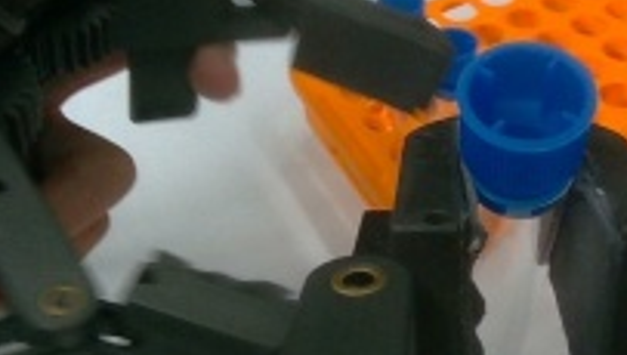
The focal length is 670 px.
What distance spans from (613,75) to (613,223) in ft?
0.756

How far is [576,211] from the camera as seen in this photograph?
0.264ft

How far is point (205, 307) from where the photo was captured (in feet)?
0.314

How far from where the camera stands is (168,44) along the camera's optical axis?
0.546 feet

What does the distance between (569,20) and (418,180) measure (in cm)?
25.7

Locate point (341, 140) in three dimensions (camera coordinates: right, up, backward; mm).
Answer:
(13, 16, -283)

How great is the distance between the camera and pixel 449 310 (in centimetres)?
7.7

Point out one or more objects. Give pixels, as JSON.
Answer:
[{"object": "blue cap", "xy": [526, 121]}]

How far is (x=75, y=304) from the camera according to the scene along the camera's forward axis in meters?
0.115

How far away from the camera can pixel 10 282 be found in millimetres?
115

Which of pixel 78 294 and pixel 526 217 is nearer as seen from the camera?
pixel 526 217

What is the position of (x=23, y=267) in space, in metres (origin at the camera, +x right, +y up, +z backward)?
(-0.045, -0.014, -0.117)

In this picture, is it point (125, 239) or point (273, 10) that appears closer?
point (273, 10)

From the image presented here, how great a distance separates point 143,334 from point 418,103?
0.100m

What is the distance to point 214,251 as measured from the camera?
0.312 meters

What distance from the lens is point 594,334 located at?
7.6 cm

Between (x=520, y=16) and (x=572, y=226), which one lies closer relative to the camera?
(x=572, y=226)
